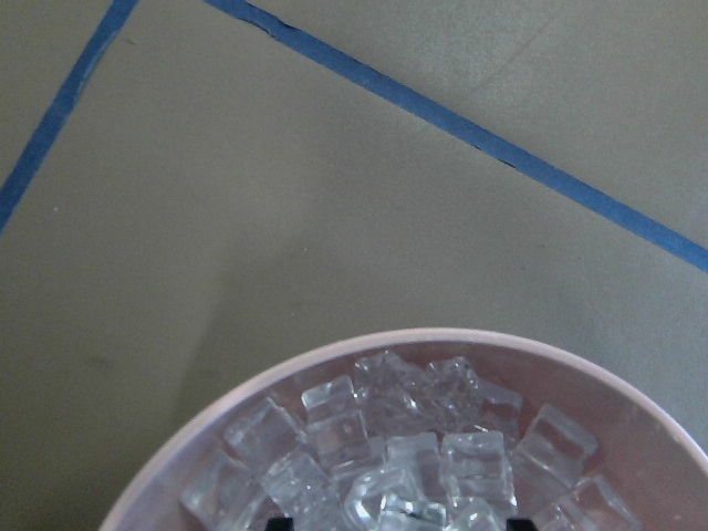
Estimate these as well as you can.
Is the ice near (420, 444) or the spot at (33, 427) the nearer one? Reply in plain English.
The ice near (420, 444) and the spot at (33, 427) differ in depth, and the closer of them is the ice near (420, 444).
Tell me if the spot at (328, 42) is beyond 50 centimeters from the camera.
nope
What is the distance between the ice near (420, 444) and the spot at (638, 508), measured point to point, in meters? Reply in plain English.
The actual distance between the ice near (420, 444) and the spot at (638, 508) is close to 0.08 meters.
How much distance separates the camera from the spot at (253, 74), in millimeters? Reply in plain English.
The spot at (253, 74) lies at roughly 238 millimeters from the camera.
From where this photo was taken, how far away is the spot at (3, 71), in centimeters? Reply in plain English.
The estimated depth of the spot at (3, 71) from the camera is 23 centimeters.
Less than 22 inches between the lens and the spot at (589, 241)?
yep
